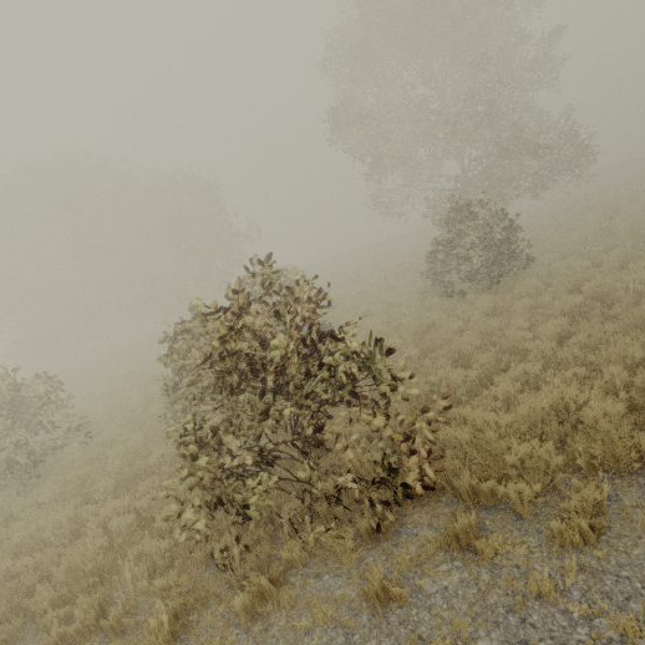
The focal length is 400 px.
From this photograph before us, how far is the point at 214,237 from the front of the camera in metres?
30.4

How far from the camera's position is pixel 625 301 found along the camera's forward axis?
9.26m

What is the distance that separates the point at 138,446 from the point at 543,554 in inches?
377

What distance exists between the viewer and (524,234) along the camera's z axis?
2313 centimetres

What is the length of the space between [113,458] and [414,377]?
9.02 meters

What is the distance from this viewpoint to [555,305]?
10092 millimetres

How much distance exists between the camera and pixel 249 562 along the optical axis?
4767mm

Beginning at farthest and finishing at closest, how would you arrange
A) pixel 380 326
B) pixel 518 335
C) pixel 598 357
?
pixel 380 326 → pixel 518 335 → pixel 598 357

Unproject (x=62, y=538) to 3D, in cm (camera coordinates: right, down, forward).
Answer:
(-491, 407, 717)

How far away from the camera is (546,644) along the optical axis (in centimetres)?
354

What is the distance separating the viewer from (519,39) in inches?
901

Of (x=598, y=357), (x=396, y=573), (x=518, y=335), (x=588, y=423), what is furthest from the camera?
(x=518, y=335)

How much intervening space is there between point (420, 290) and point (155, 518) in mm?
12976

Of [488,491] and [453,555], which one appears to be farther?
[488,491]

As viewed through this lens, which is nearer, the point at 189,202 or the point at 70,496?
the point at 70,496

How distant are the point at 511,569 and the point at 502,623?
581 millimetres

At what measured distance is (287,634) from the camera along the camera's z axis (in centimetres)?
423

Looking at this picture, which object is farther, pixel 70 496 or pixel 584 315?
pixel 584 315

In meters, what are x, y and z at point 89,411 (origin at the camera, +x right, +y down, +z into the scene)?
(-9.39, 3.57, 15.30)

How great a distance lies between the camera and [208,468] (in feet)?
15.6
